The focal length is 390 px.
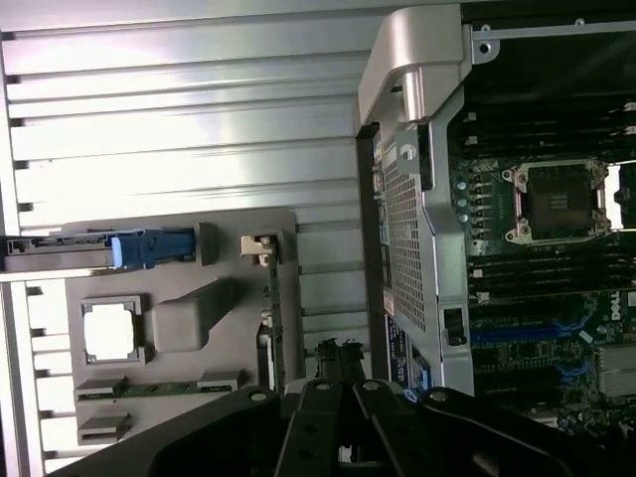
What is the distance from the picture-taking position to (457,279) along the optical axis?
0.205 metres

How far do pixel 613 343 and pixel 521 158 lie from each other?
0.193m

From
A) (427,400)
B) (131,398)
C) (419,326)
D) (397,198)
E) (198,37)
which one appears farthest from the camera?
(198,37)

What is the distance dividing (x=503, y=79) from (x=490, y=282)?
17.1 cm

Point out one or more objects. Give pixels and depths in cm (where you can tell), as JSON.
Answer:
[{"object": "tray", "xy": [179, 224]}, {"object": "gpu", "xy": [276, 305], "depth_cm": 30.4}]

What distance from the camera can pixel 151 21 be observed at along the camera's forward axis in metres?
0.363

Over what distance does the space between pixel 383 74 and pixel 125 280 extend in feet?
0.954

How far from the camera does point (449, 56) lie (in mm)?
201

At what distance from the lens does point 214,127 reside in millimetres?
367

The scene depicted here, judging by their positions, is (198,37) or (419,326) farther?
(198,37)

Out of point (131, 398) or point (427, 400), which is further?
point (131, 398)

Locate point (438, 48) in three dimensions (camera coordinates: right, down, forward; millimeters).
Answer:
(63, -101, 201)

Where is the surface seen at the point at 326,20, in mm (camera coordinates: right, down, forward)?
(9, -208, 362)

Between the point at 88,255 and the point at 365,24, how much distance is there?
0.308 m

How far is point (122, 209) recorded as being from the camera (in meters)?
0.370

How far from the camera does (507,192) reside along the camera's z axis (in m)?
0.354

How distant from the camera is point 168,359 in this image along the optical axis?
36.8cm

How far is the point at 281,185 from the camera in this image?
370mm
